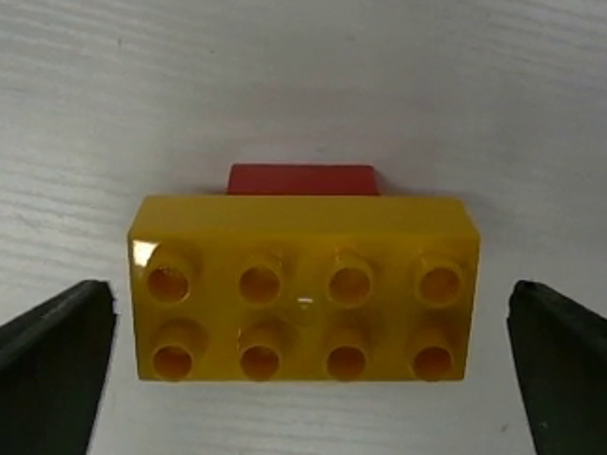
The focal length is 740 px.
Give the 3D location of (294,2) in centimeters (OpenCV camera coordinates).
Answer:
(-0.2, -4.7, 15.1)

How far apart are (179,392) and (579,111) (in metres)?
0.12

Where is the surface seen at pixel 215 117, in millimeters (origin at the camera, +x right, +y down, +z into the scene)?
(-19, -24, 161)

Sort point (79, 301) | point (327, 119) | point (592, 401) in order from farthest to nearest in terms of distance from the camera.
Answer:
1. point (327, 119)
2. point (79, 301)
3. point (592, 401)

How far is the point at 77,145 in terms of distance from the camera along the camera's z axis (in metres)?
0.16

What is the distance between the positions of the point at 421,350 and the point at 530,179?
0.05m

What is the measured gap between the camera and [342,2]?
0.15 m

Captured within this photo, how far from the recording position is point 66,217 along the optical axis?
0.17 m

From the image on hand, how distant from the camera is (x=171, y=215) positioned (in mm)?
138

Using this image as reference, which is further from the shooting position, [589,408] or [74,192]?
[74,192]

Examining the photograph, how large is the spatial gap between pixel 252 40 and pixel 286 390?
0.09m

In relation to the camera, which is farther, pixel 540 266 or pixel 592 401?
pixel 540 266

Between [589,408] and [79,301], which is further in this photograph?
[79,301]

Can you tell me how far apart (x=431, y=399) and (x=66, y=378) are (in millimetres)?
101

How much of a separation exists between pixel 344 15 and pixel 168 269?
64mm

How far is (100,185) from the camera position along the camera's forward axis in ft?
0.55

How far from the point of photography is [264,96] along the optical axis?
6.28 inches

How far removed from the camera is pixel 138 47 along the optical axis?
155mm

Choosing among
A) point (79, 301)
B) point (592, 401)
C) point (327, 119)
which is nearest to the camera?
point (592, 401)

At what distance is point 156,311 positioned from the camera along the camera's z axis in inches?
5.39

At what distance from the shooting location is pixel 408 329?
0.460 ft

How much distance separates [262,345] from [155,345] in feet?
0.07

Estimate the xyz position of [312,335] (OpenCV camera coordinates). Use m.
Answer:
(0.002, 0.020, 0.140)
